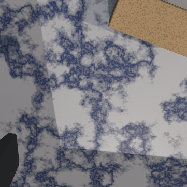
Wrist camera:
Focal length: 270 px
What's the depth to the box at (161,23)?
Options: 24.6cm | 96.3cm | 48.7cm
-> 24.6cm
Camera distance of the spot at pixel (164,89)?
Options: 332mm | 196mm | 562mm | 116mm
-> 332mm
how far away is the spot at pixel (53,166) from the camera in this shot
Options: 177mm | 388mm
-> 388mm
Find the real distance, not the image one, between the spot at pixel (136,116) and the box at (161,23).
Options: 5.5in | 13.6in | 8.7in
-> 5.5in
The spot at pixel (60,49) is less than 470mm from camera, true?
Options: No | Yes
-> Yes
